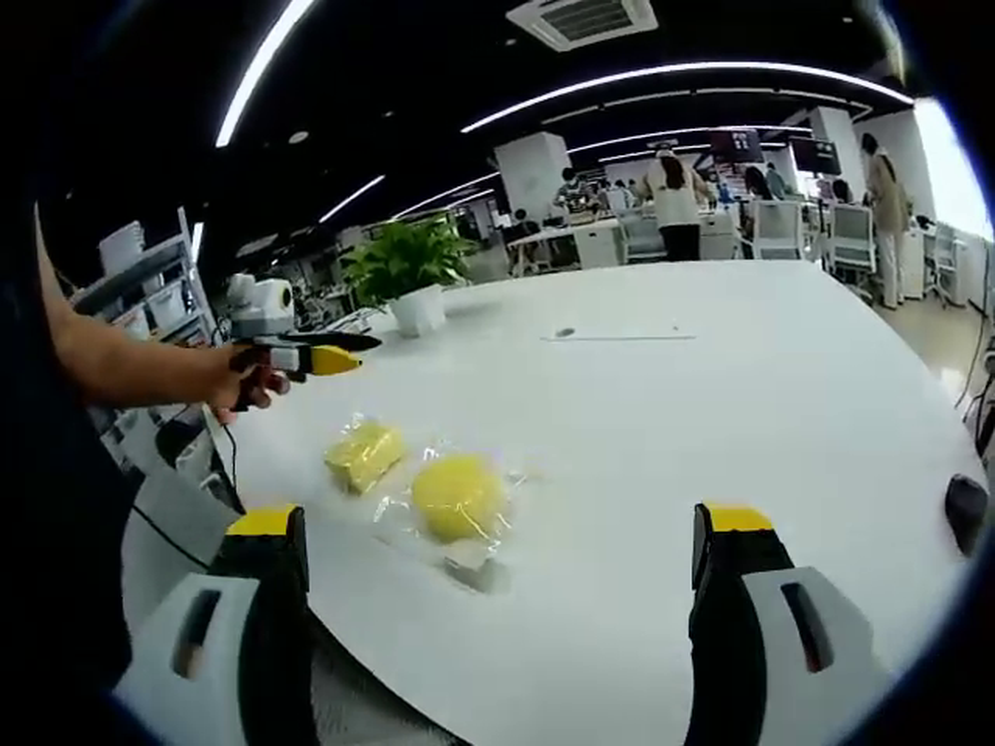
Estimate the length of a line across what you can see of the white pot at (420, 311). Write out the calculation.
True size ≈ 14.0 cm
Edges: (397, 321), (444, 304)
Apparent size = √((444 − 397)² + (321 − 304)²) = 50 px
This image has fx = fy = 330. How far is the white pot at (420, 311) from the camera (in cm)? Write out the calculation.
Depth = focal length × true size ÷ apparent size = 330 × 14.0 ÷ 50 = 92.4 cm
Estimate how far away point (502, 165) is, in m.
5.165
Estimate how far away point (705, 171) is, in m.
4.544
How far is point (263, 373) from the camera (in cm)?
31.7
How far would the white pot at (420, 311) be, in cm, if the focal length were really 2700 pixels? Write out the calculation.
Depth = focal length × true size ÷ apparent size = 2700 × 14.0 ÷ 50 = 756.0 cm
